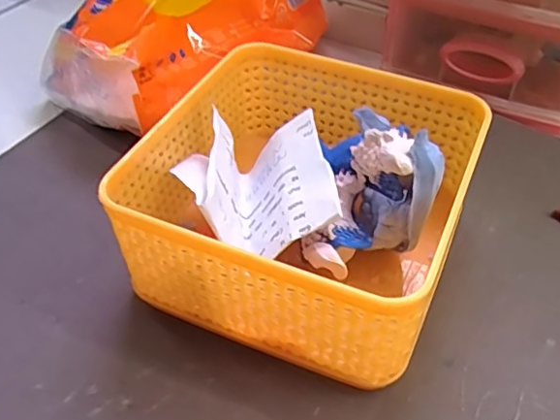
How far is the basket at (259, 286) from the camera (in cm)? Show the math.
Edge pixels: (107, 170), (440, 279)
True size: about 15.9 cm
Apparent size = sqrt((440 - 107)^2 + (279 - 170)^2) = 350 px
Focal length: about 550 px
Depth = focal length * true size / apparent size = 550 * 15.9 / 350 = 25.0 cm
